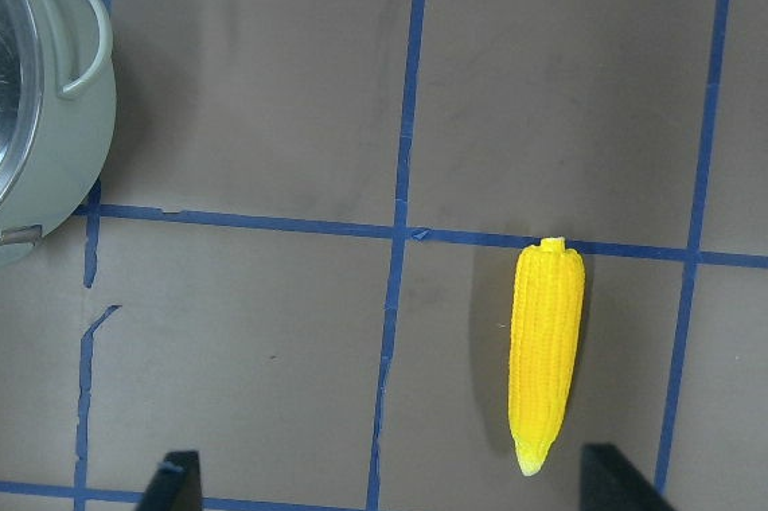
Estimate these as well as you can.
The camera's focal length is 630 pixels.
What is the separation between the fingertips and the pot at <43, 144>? 299 mm
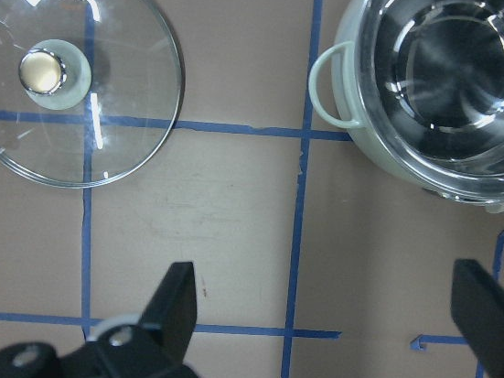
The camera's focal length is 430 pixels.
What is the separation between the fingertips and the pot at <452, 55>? 339 mm
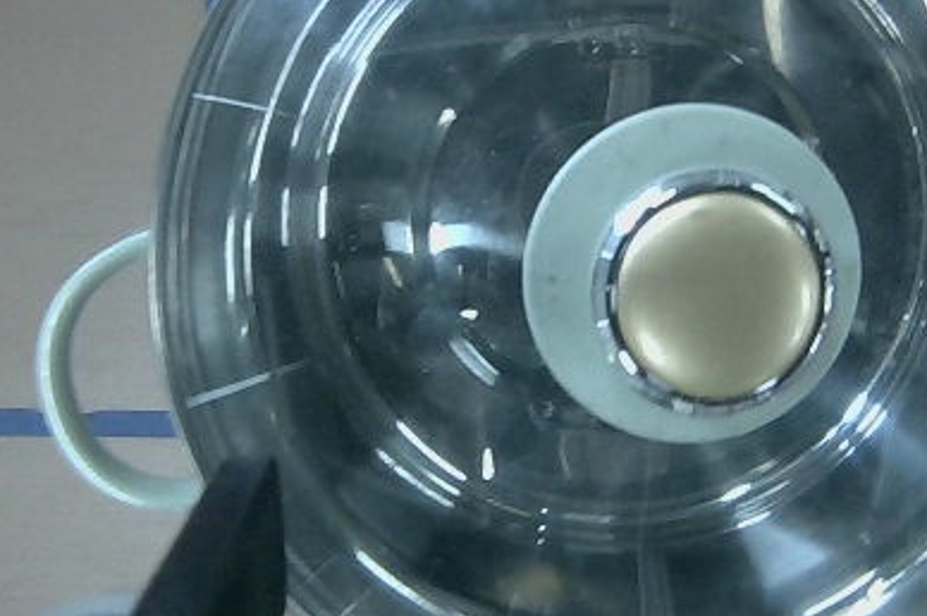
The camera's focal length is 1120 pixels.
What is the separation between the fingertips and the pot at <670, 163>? 75 mm
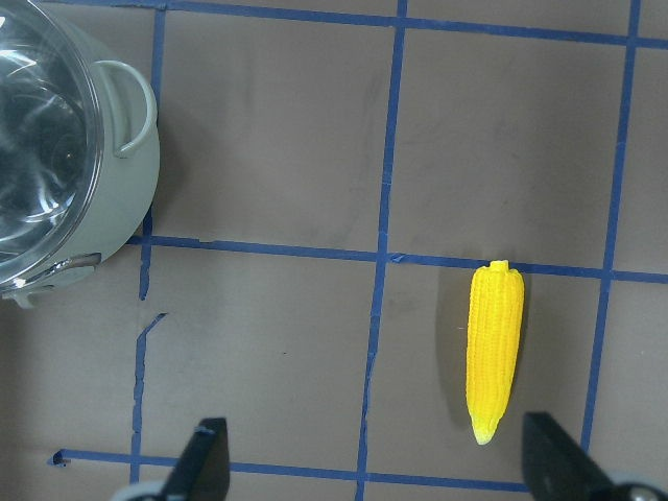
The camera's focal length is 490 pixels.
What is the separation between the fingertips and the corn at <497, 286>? 329 mm
